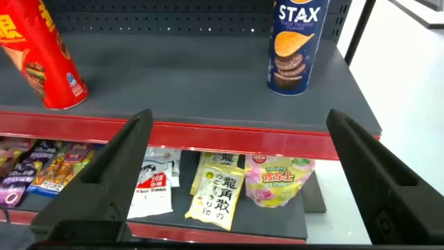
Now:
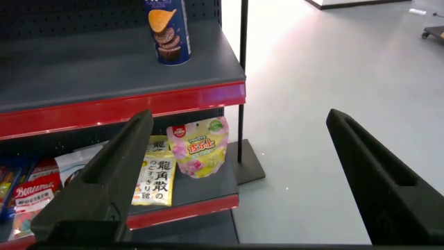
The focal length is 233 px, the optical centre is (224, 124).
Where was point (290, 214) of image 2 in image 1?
out of view
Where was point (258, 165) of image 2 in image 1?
[320, 197]
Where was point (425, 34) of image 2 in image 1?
out of view
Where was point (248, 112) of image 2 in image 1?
hidden
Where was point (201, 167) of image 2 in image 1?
[271, 197]
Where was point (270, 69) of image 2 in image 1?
hidden
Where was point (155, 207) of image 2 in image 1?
[212, 227]
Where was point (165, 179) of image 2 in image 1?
[228, 199]
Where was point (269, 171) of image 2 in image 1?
[331, 207]
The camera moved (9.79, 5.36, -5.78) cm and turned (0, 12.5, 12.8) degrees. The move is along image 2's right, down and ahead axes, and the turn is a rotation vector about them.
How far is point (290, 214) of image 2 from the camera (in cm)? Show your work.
In image 1: out of view, so can't triangulate
Estimated depth ≈ 123.0 cm
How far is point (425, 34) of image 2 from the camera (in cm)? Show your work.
In image 1: out of view, so can't triangulate
Estimated depth ≈ 256.6 cm
